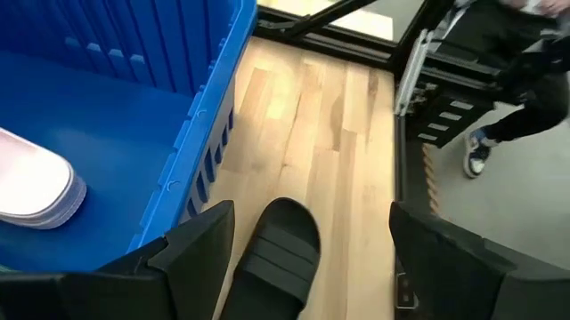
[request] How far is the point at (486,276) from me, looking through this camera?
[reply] It's roughly 61 millimeters from the lens.
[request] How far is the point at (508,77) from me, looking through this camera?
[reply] It's roughly 581 millimeters from the lens.
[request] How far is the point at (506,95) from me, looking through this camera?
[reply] It's roughly 596 millimeters from the lens.
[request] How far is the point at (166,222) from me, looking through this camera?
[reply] It's roughly 189 millimeters from the lens.
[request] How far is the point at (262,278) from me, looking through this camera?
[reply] It's roughly 311 millimeters from the lens.
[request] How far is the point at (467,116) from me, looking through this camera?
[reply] It's roughly 645 millimeters from the lens.
